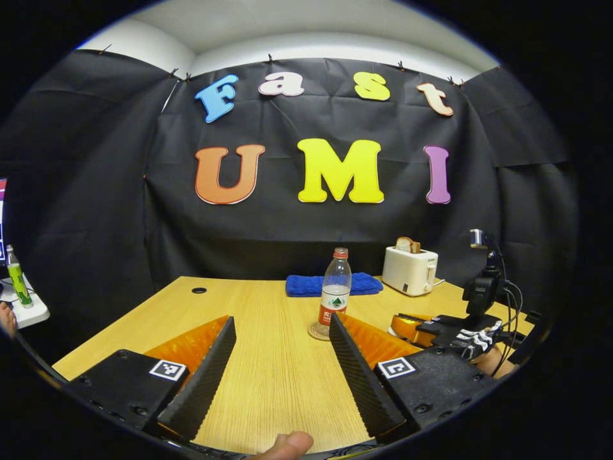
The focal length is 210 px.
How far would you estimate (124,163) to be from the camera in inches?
19.95

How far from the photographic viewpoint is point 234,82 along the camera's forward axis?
0.702 m

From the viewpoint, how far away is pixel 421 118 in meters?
0.735

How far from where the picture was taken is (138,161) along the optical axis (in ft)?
1.866

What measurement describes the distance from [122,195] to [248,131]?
1.950 ft

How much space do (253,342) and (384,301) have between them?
0.408 m

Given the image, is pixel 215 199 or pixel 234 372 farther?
pixel 215 199

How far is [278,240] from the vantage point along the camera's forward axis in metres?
0.716

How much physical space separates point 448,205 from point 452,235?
150 millimetres

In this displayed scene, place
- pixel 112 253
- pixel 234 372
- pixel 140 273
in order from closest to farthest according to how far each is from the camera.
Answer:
pixel 234 372
pixel 112 253
pixel 140 273

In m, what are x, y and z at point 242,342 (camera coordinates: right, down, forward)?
(-0.123, 0.256, 0.333)

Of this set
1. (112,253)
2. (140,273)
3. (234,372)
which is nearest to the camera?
(234,372)

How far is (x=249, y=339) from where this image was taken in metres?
0.347

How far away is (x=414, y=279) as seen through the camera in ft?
1.847

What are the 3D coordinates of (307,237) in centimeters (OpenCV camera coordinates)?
(0.4, 3.3, 72.3)

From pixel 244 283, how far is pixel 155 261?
413 millimetres

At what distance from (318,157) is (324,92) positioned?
40.4 centimetres

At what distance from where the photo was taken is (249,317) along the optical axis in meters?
0.438

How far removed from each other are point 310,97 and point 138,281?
1153 mm

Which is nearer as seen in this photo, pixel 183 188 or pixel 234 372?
pixel 234 372

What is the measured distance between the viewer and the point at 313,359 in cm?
29.9

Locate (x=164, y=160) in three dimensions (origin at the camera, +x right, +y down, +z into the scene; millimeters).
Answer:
(-587, -339, 650)

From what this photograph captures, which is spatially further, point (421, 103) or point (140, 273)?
point (421, 103)
